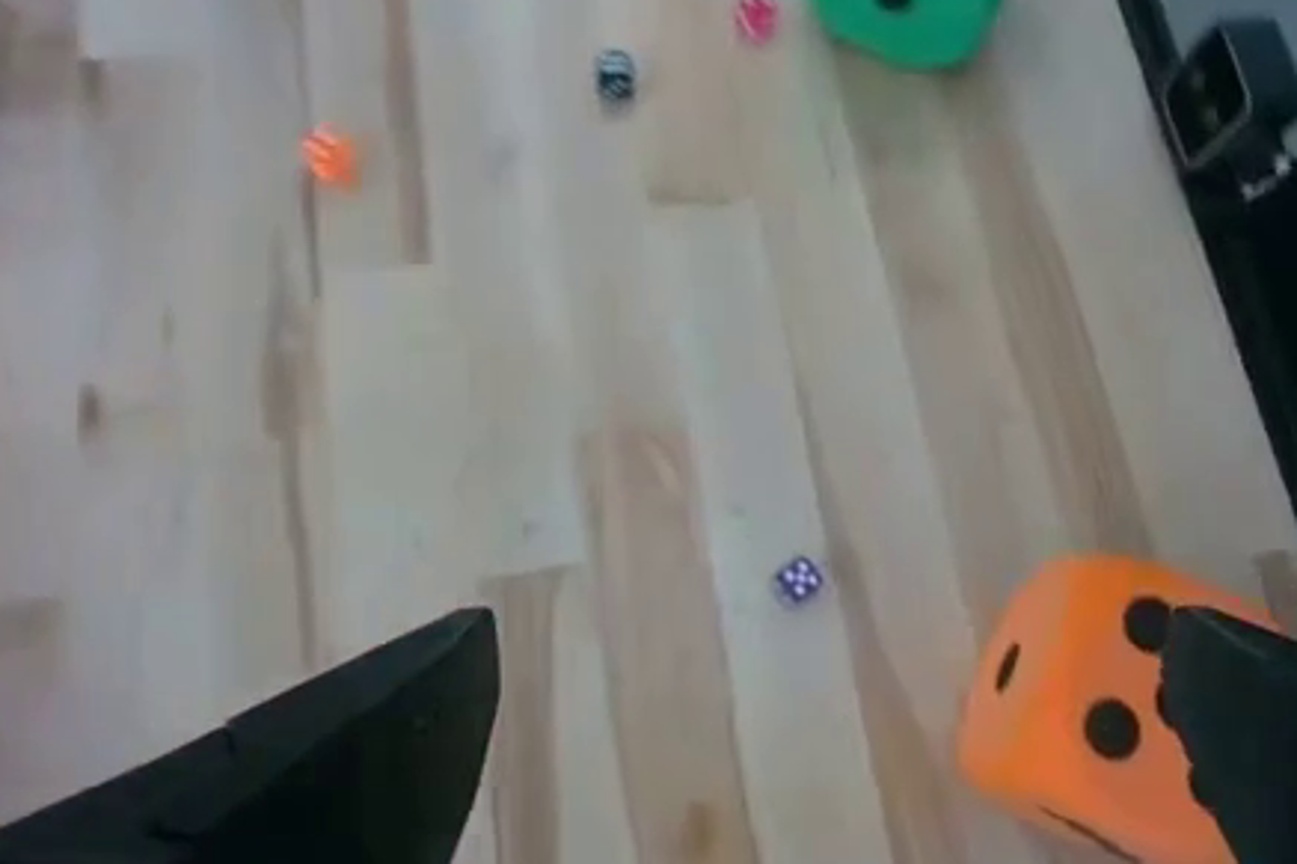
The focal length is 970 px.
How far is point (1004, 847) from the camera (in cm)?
33.3
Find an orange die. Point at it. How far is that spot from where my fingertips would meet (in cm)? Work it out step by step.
Where the fingertips would meet: at (839, 643), depth ≈ 11.0 cm
Orange die: at (1069, 743), depth ≈ 26.6 cm
Ahead = object depth − fingertip depth = 26.6 − 11.0 = 15.6 cm
Right of the fingertips ≈ 7.9 cm
Down from the fingertips ≈ 5.6 cm
Distance = √(ahead² + right² + down²) = √(15.6² + 7.9² + 5.6²) = 18.4 cm
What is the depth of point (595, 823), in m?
0.324
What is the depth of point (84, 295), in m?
0.361
